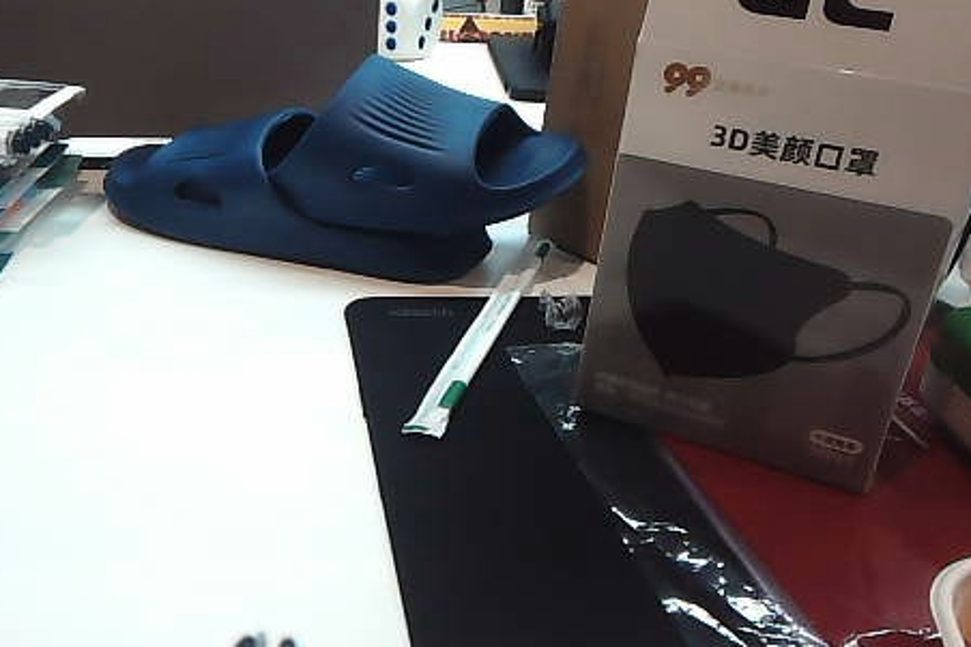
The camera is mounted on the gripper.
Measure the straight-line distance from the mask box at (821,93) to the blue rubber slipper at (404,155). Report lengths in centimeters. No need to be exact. roughly 25 centimeters
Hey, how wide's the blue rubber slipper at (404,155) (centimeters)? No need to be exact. roughly 9 centimeters
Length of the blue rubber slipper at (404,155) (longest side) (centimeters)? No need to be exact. roughly 14 centimeters
